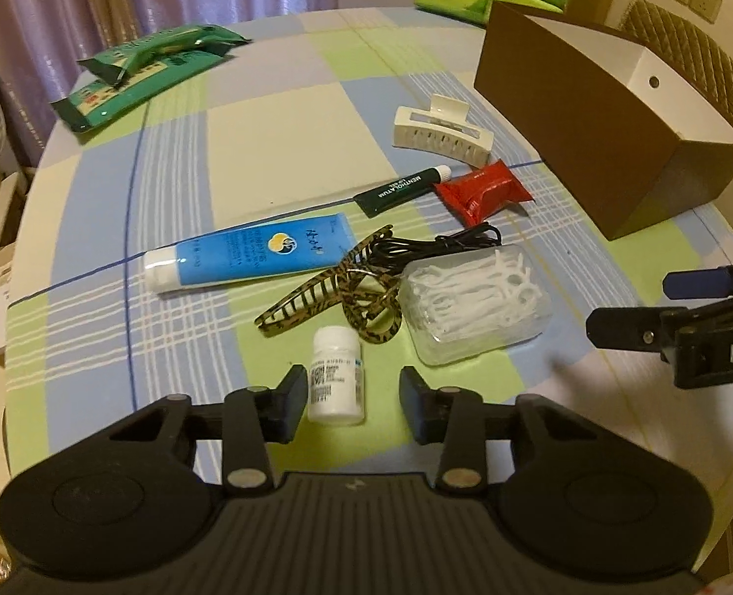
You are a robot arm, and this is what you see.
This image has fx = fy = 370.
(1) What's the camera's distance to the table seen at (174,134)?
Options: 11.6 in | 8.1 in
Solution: 11.6 in
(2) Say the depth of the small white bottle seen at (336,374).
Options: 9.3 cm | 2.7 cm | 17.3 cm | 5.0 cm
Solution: 17.3 cm
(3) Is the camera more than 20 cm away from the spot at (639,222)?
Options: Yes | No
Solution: Yes
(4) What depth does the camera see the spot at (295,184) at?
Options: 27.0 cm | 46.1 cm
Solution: 27.0 cm
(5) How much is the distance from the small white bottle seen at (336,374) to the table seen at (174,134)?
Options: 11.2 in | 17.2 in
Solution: 11.2 in
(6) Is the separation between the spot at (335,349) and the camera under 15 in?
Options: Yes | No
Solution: Yes
